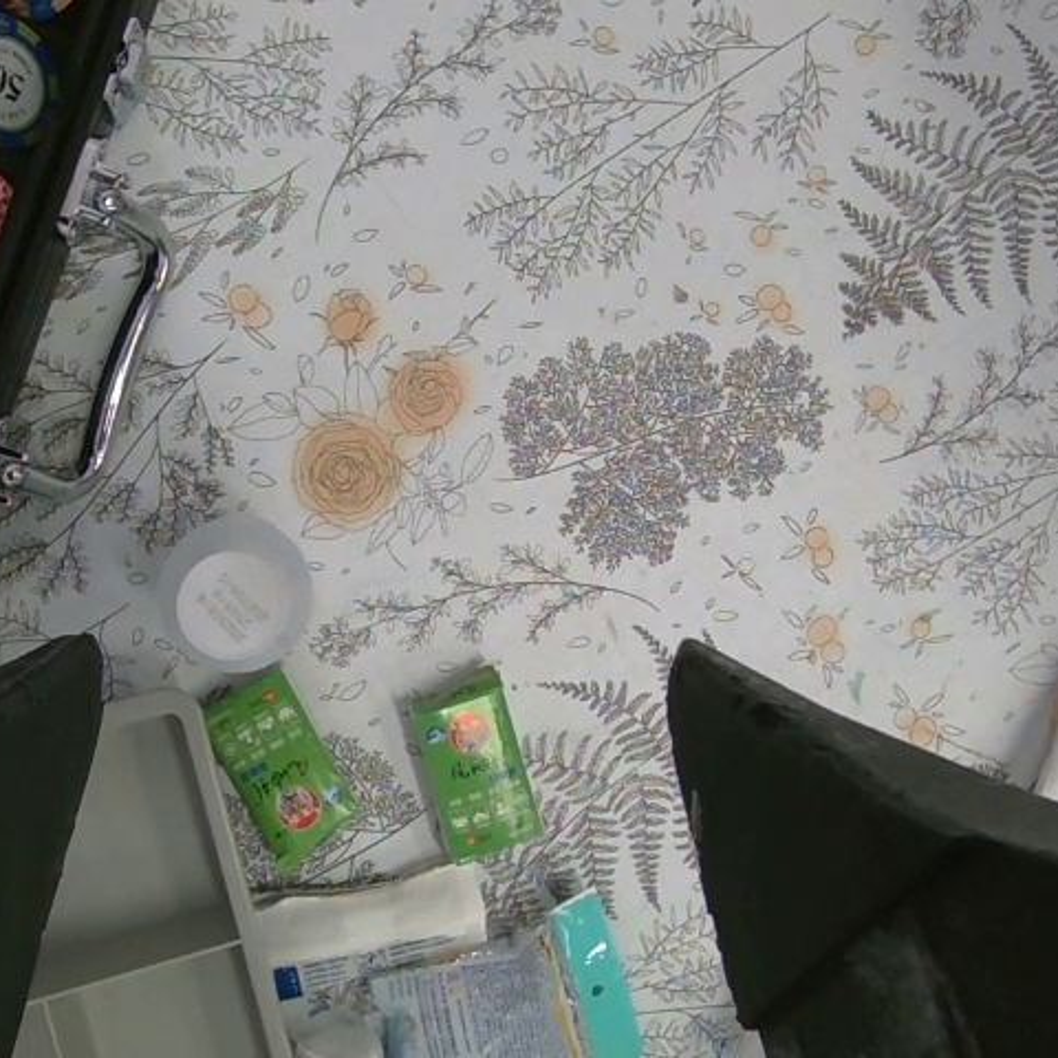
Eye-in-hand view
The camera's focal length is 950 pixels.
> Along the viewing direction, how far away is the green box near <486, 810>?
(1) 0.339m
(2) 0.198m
1
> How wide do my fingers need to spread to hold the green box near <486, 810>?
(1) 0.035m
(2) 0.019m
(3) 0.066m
1
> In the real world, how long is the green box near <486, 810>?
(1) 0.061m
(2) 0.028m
1
